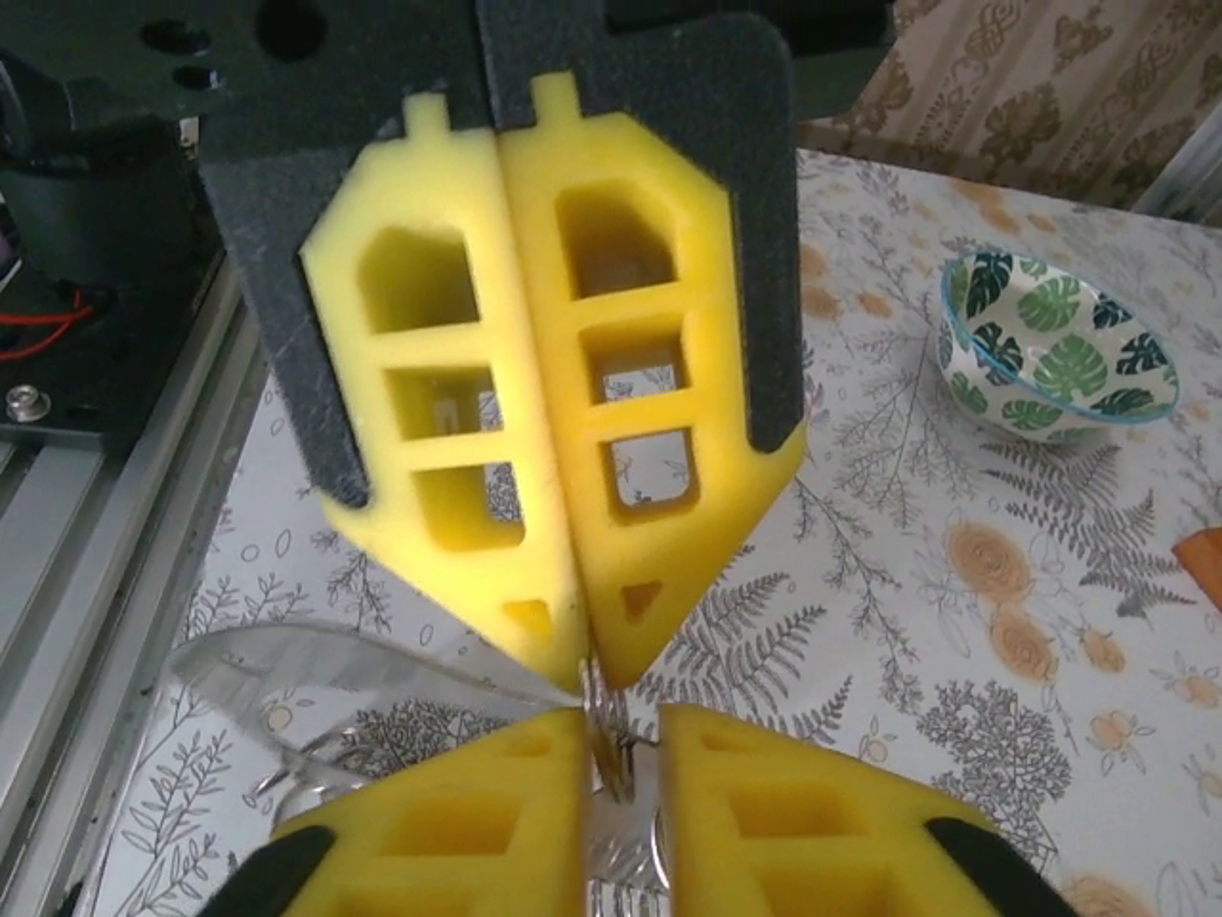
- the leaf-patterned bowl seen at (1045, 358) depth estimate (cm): 41.4
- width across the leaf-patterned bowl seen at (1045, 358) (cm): 11.5
